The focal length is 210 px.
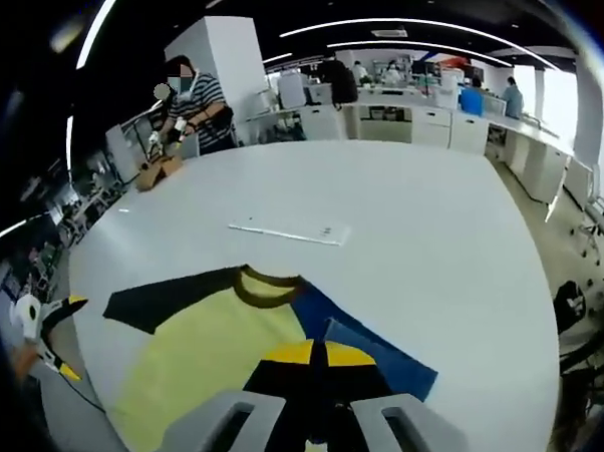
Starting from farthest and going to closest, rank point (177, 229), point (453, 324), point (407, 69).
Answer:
point (407, 69) → point (177, 229) → point (453, 324)

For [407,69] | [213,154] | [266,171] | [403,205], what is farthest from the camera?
[407,69]

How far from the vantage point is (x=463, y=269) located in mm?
276

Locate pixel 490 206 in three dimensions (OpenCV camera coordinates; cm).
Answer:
(45.3, -5.7, 36.6)

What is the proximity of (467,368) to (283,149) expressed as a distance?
93.8 centimetres

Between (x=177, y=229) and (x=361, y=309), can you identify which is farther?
(x=177, y=229)

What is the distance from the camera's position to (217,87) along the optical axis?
1253 mm

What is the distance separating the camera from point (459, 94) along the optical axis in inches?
55.95

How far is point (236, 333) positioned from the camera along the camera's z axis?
10.52 inches

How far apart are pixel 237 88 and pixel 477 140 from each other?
2891 mm

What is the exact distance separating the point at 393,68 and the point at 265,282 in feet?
18.93

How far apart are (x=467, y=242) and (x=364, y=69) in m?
5.66

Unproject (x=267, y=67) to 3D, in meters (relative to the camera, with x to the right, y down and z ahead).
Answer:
(-1.040, -4.490, 4.731)

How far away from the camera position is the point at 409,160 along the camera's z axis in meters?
0.61

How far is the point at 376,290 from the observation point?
0.30 metres

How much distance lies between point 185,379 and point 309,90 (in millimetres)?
2497

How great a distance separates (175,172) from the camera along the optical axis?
113.4 centimetres

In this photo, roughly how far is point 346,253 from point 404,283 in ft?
0.38

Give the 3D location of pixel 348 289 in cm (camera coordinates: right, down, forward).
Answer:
(7.1, 9.7, 31.2)

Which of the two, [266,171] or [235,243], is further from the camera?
[266,171]

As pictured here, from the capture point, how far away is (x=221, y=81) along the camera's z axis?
213.8 centimetres

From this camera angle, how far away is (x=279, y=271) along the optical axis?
37.1 cm

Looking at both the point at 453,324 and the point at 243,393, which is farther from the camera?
the point at 453,324
